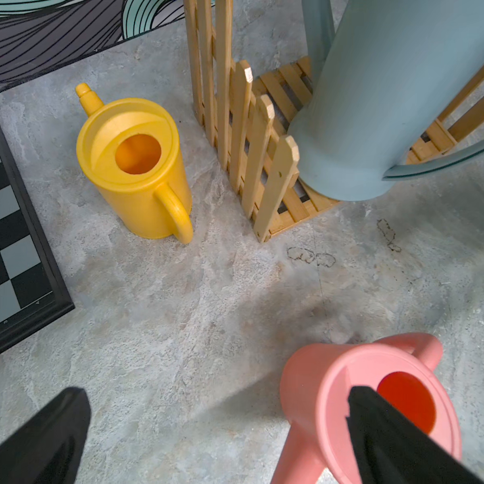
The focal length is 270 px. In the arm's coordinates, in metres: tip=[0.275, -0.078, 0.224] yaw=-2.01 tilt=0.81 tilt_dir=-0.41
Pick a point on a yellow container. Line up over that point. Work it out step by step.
Yellow container: pixel (128, 150)
Where the gripper would land: (222, 366)
Gap right in the image ≈ -0.088 m
Gap up in the image ≈ 0.184 m
Image right, in the arm's axes = (cos(yaw), sin(yaw)) = (cos(-2.01), sin(-2.01)) = (-0.425, -0.905)
Image up, in the arm's axes = (-sin(yaw), cos(yaw)) = (0.905, -0.425)
Move = gap right × image right + gap up × image up = -0.088 × (-0.425, -0.905) + 0.184 × (0.905, -0.425) = (0.204, 0.001) m
Goal = tip + move = (0.275, -0.078) + (0.204, 0.001) = (0.479, -0.077) m
Distance to move = √(0.204² + 0.001²) = 0.204 m
Lined up already (within 0.02 m)? 0.204 ≥ 0.02, so no
